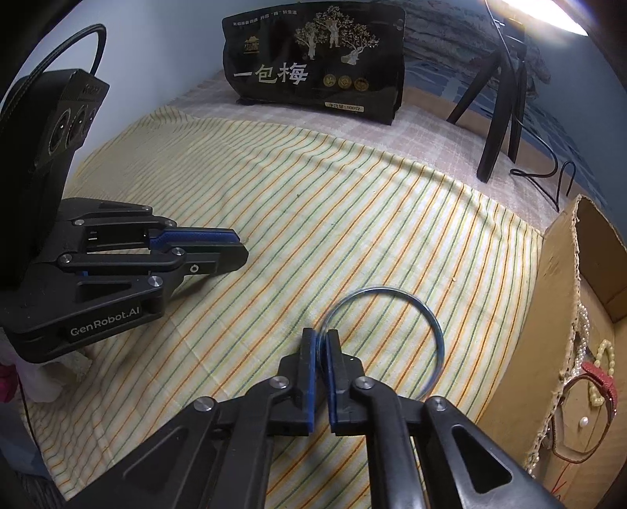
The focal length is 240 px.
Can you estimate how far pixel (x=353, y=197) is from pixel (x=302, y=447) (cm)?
16.4 cm
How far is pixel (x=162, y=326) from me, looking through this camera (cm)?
12.9 cm
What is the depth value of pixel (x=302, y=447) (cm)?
9.7 cm
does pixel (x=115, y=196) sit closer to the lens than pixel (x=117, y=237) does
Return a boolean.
False
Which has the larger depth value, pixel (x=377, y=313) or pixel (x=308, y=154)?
Pixel (x=308, y=154)
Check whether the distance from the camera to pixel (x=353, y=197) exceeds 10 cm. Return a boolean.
True
